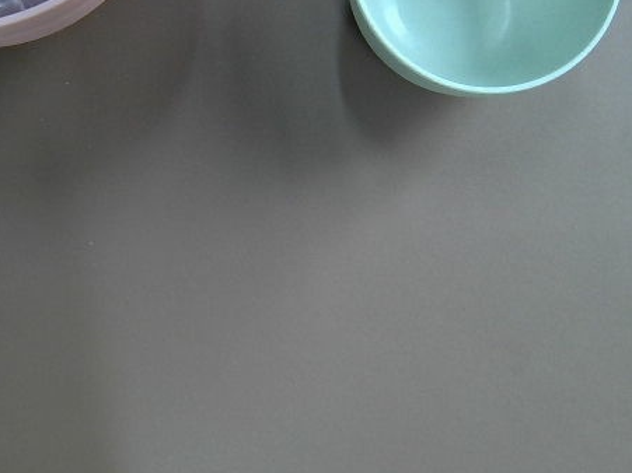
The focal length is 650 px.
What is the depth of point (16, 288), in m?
0.35
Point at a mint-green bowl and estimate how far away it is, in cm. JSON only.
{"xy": [485, 11], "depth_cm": 35.6}
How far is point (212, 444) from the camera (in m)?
0.35
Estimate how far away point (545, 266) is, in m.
0.36
